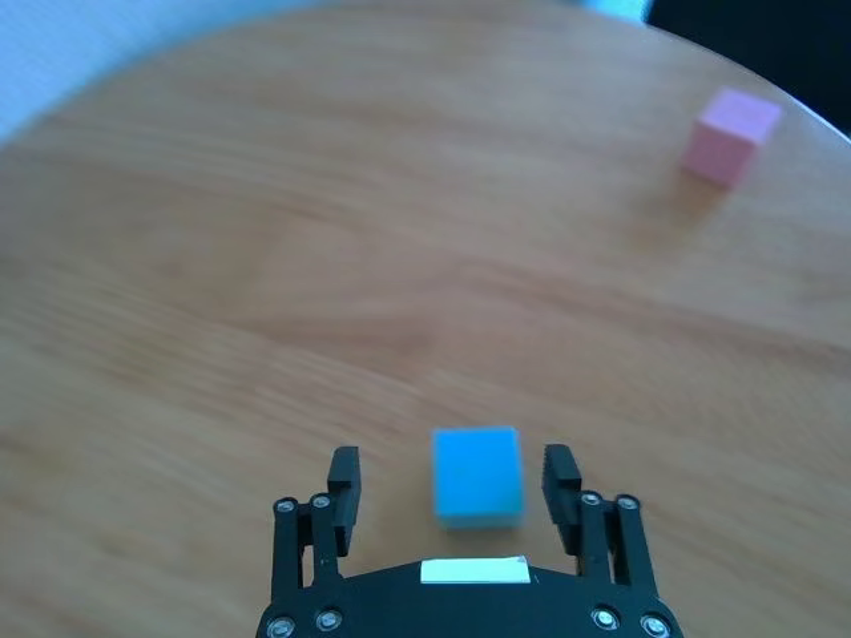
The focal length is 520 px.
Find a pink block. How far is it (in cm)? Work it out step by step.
Pixel: (737, 122)
Edges: (700, 117), (755, 151)
Apparent size = √((755 - 700)² + (151 - 117)²) = 65 px
True size ≈ 3.0 cm
Depth = focal length · true size / apparent size = 520 · 3.0 / 65 = 24.0 cm
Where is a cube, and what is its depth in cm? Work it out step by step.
Pixel: (476, 461)
Edges: (433, 480), (521, 475)
Apparent size = √((521 - 433)² + (480 - 475)²) = 88 px
True size ≈ 3.0 cm
Depth = focal length · true size / apparent size = 520 · 3.0 / 88 = 17.7 cm
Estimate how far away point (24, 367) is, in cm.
26.4
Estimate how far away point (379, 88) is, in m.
0.34
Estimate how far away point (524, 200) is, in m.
0.28
